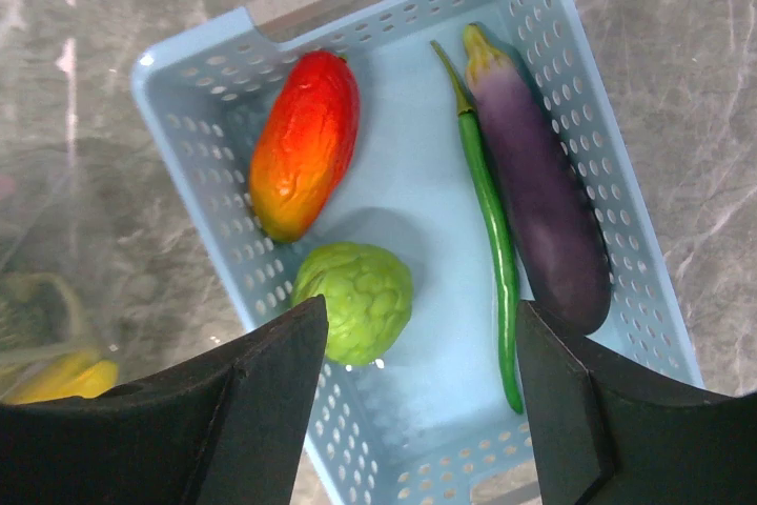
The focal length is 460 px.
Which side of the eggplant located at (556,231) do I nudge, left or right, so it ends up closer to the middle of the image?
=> right
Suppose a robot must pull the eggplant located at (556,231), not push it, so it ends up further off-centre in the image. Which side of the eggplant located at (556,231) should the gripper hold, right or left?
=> right
